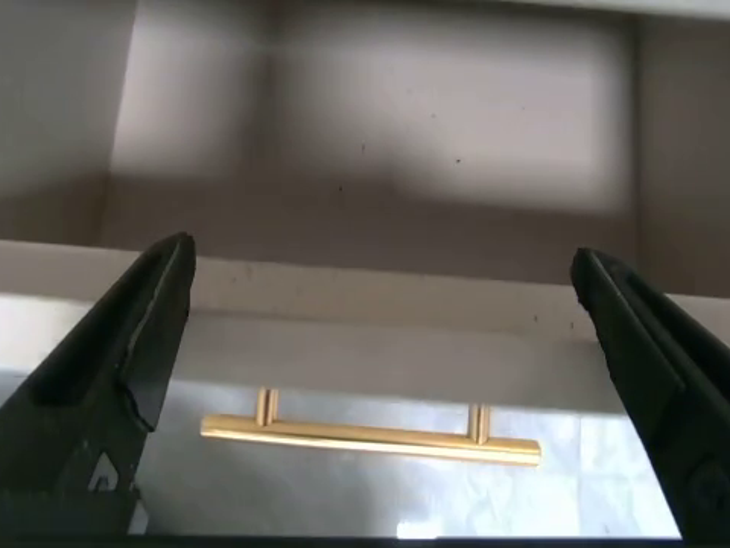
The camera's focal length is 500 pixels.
**Say the depth of the spot at <166, 215>. In m, please.**
0.295 m.

**Estimate the camera's range to the spot at <380, 469>. In m, please.**
0.267 m.

**How far back from the lens is the spot at <307, 201>, in m?**
0.304 m.

**Is the spot at <189, 507> less than 0.4 m out from the lens?**
Yes.

